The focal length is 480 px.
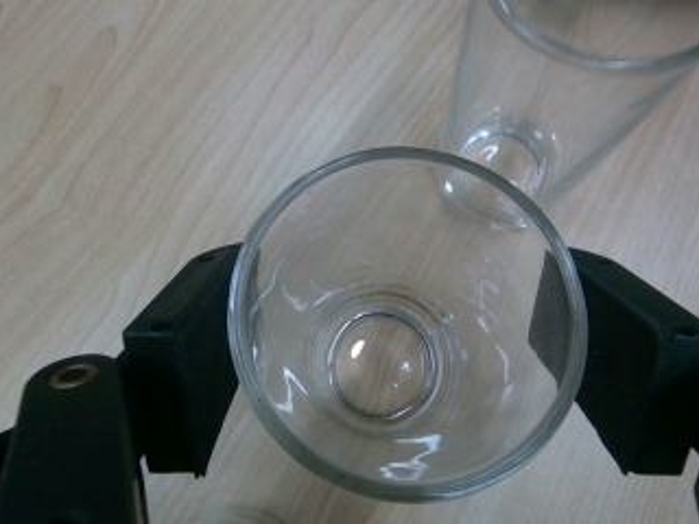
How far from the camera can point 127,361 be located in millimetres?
72

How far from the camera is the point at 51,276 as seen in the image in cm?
20.8

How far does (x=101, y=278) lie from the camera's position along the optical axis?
0.21m

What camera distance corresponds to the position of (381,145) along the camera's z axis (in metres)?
0.22

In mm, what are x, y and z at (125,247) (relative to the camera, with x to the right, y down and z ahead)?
(-99, -6, 210)

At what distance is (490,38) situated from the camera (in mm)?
124

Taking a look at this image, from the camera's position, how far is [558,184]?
0.17m

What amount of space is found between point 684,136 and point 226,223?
21.4 centimetres

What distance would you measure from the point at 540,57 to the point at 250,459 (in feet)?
0.55

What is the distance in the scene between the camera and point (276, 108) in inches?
9.05

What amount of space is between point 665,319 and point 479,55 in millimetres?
94

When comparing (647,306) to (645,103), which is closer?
(647,306)

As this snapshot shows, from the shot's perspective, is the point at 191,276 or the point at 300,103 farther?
the point at 300,103

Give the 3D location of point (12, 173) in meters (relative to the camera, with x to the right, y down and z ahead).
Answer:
(-0.160, -0.042, 0.224)

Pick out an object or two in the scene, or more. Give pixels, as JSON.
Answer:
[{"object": "short clear drinking glass", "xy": [409, 328]}]

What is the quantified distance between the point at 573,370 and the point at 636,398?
10 mm

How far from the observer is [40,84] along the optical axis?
0.784 ft

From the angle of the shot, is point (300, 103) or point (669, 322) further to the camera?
point (300, 103)
